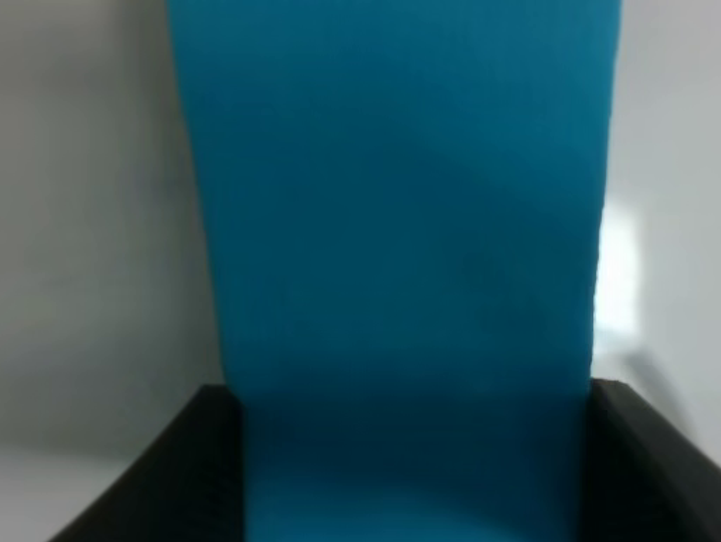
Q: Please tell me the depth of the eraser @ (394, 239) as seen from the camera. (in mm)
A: about 102 mm
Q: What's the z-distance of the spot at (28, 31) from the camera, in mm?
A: about 118 mm
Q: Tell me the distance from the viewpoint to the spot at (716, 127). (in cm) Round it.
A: about 14 cm
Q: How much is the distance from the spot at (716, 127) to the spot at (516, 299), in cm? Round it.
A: about 6 cm
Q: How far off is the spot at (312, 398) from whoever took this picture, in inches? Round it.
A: about 4 in
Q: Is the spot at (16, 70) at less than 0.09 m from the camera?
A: no
